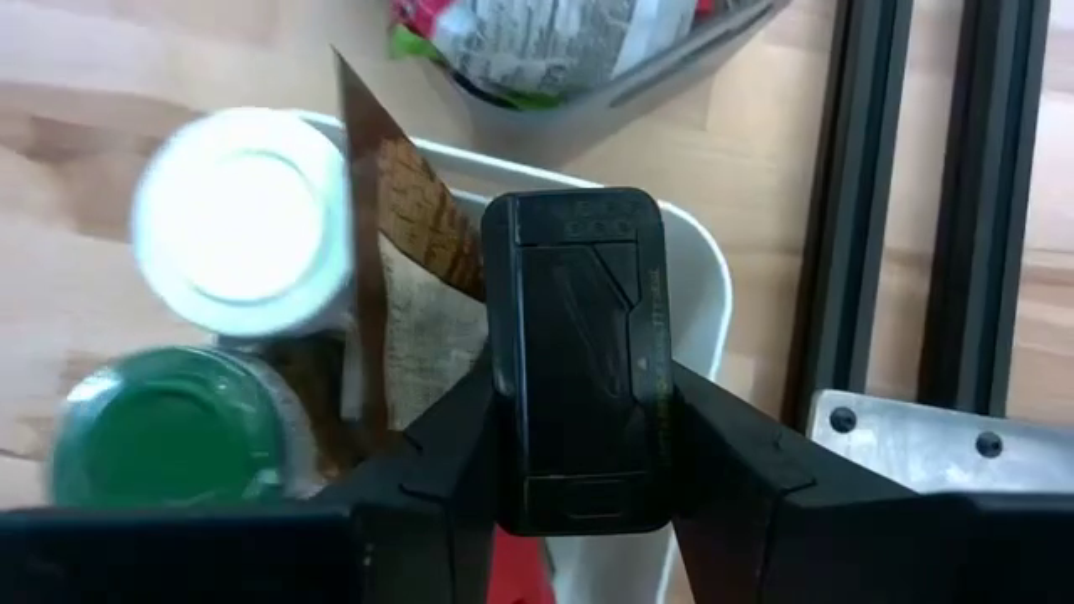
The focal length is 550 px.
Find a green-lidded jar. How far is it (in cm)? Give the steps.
Pixel: (160, 445)
Edge pixels: (56, 430), (307, 422)
Span in pixels = √((307 - 56)² + (430 - 422)²) = 251 px
True span ≈ 4.6 cm
Depth = focal length × true span / span in pixels = 550 × 4.6 / 251 = 10.1 cm
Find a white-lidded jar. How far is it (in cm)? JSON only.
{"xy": [244, 218], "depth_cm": 10.5}
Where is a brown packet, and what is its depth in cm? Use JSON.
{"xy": [411, 218], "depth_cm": 11.0}
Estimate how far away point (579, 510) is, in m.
0.088
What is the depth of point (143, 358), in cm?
10.4
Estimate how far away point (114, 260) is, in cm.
21.4
